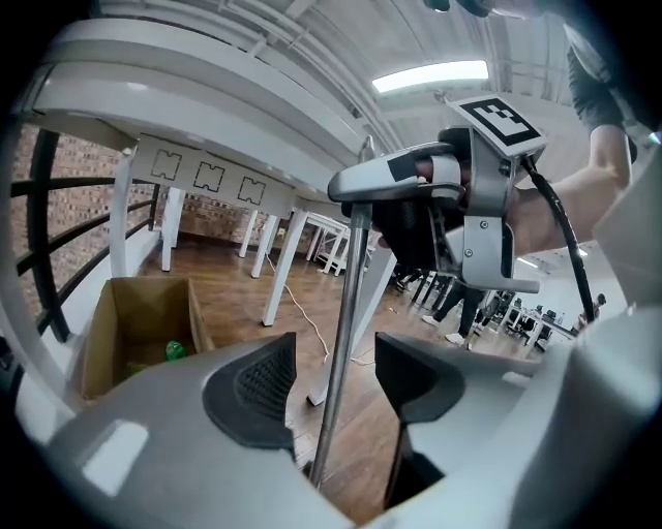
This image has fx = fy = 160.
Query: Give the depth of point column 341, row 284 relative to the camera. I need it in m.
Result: 2.03 m.
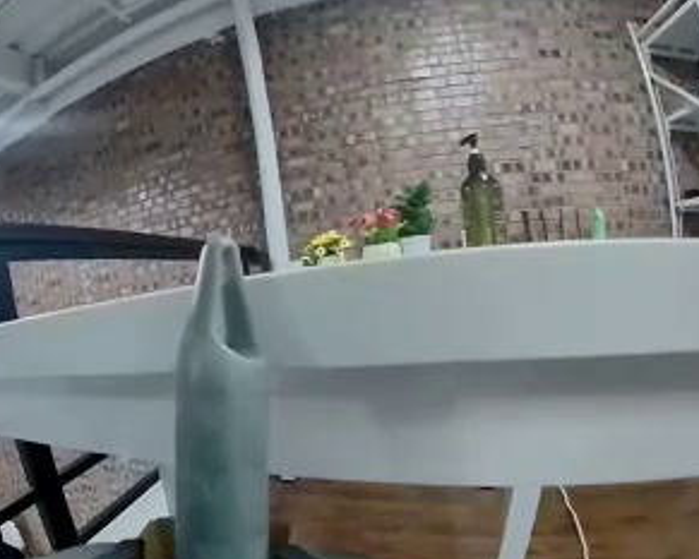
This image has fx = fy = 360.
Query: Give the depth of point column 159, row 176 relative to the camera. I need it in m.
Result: 2.14 m.
